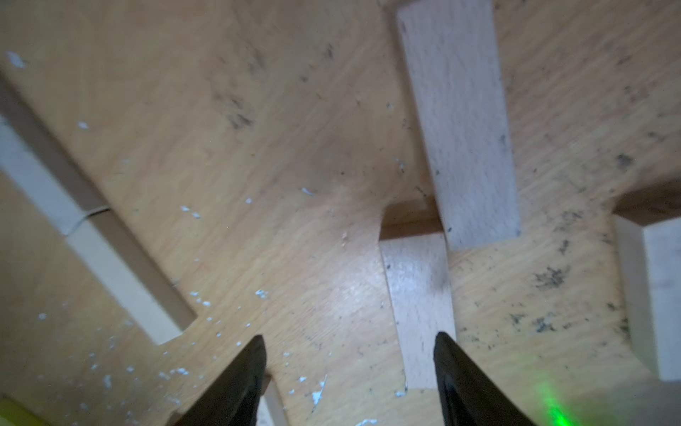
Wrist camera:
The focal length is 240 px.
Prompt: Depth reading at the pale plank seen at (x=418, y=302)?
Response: Approximately 116 millimeters.

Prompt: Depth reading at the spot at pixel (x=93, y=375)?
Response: Approximately 227 millimeters.

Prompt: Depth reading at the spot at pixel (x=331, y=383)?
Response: Approximately 165 millimeters.

